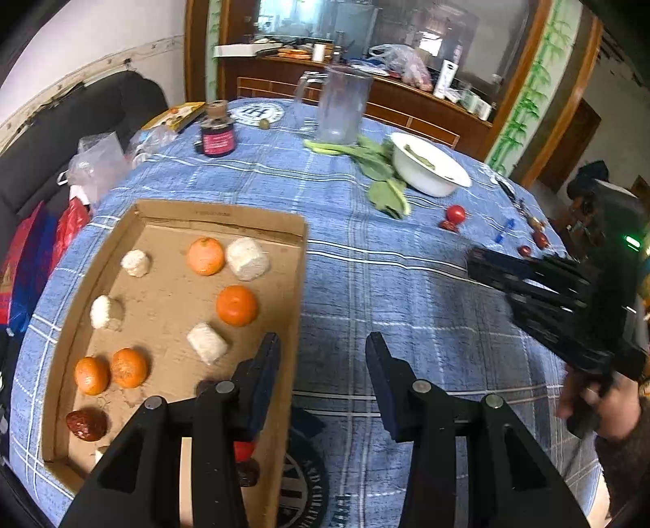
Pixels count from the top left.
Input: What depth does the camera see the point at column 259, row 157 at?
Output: 14 inches
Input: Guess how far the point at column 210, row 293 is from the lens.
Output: 8 inches
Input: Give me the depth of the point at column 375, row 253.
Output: 11 inches
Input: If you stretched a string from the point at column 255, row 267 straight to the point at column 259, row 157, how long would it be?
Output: 9 inches
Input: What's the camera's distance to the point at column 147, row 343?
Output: 7 inches
